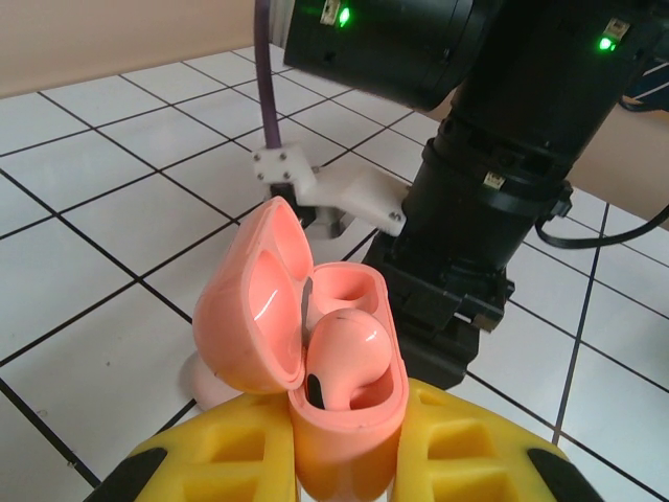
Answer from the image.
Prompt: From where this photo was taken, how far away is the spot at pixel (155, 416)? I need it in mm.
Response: Roughly 236 mm.

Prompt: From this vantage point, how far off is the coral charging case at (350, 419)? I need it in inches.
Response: Roughly 2.6 in.

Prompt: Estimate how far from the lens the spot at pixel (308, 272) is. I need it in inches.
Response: Roughly 4.0 in.

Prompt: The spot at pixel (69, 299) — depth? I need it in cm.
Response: Roughly 27.9 cm.

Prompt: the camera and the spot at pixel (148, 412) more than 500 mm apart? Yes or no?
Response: No.

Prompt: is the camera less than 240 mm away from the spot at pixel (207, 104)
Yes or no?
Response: No.

